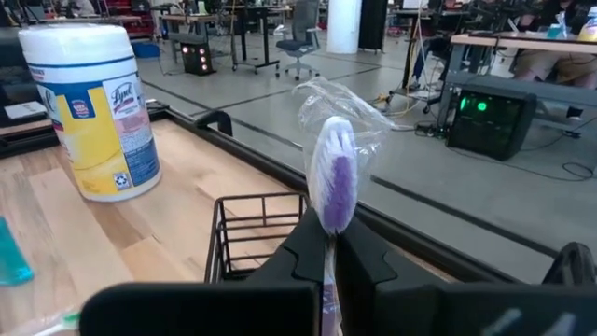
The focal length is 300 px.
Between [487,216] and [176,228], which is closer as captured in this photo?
[176,228]

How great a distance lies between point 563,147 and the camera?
2609mm

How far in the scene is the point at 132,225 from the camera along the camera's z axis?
370 millimetres

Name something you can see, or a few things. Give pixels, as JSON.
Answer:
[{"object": "clear wrapper", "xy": [332, 177]}]

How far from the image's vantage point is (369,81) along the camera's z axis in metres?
4.337

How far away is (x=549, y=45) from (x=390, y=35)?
4.958 meters

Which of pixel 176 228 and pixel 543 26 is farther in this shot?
pixel 543 26

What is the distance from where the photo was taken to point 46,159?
52.2 cm

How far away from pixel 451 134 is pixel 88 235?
110.36 inches

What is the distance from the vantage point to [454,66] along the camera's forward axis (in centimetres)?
272.4

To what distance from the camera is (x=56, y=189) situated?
437 millimetres

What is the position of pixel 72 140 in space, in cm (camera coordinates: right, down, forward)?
(-27.2, -3.4, 36.2)

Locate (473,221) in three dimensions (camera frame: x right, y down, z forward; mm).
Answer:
(1002, 303, 1733)

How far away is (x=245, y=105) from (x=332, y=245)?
11.717 ft

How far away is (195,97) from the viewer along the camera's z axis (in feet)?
12.497

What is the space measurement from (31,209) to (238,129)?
100.76 inches

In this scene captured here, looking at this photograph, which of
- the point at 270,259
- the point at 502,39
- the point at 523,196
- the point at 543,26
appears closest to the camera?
the point at 270,259

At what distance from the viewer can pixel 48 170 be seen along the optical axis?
0.486m
